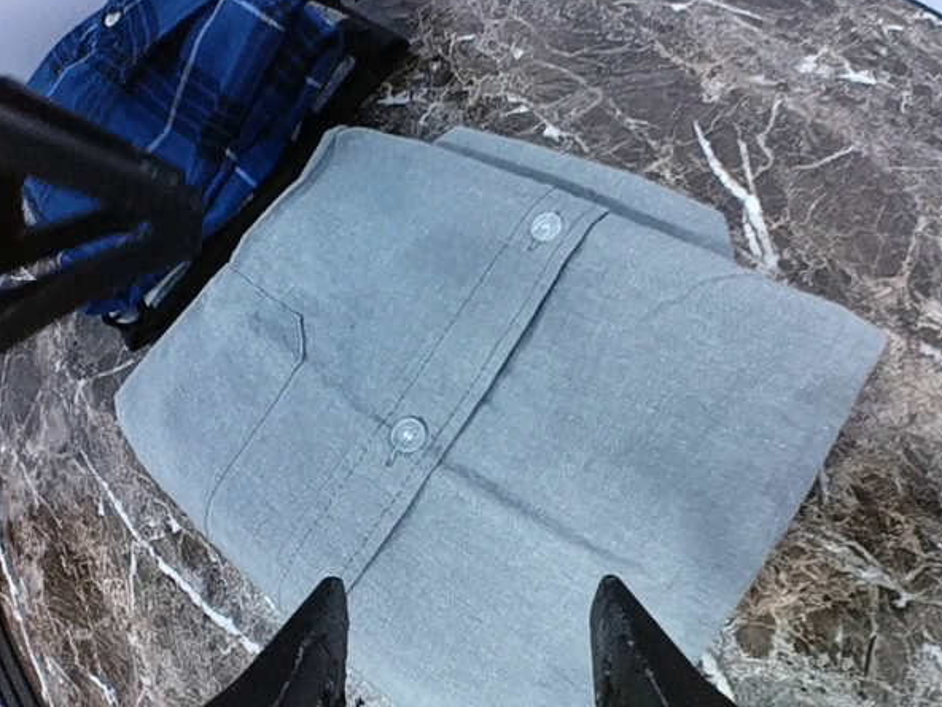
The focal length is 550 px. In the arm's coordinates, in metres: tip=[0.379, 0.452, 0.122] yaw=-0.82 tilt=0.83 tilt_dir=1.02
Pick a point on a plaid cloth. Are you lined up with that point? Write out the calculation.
Plaid cloth: pixel (207, 54)
Where the gripper would land if it went straight down: (535, 567)
Gap right in the picture ≈ -0.146 m
Gap up in the picture ≈ 0.228 m
Picture right, in the arm's axes = (cos(yaw), sin(yaw)) = (cos(-0.82), sin(-0.82)) = (0.682, -0.731)
Picture up, in the arm's axes = (-sin(yaw), cos(yaw)) = (0.731, 0.682)
Move = gap right × picture right + gap up × picture up = -0.146 × (0.682, -0.731) + 0.228 × (0.731, 0.682) = (0.067, 0.262) m
Goal = tip + move = (0.379, 0.452) + (0.067, 0.262) = (0.446, 0.714) m
Distance to move = √(0.067² + 0.262²) = 0.270 m
Lined up (within 0.02 m)? 0.270 ≥ 0.02, so no
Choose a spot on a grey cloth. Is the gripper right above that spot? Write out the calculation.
Grey cloth: pixel (467, 392)
Where the gripper would land if it went straight down: (535, 567)
Gap right in the picture ≈ -0.023 m
Gap up in the picture ≈ 0.058 m
Picture right, in the arm's axes = (cos(yaw), sin(yaw)) = (cos(-0.82), sin(-0.82)) = (0.682, -0.731)
Picture up, in the arm's axes = (-sin(yaw), cos(yaw)) = (0.731, 0.682)
Move = gap right × picture right + gap up × picture up = -0.023 × (0.682, -0.731) + 0.058 × (0.731, 0.682) = (0.027, 0.056) m
Goal = tip + move = (0.379, 0.452) + (0.027, 0.056) = (0.406, 0.508) m
Distance to move = √(0.027² + 0.056²) = 0.062 m
Lined up (within 0.02 m)? 0.062 ≥ 0.02, so no
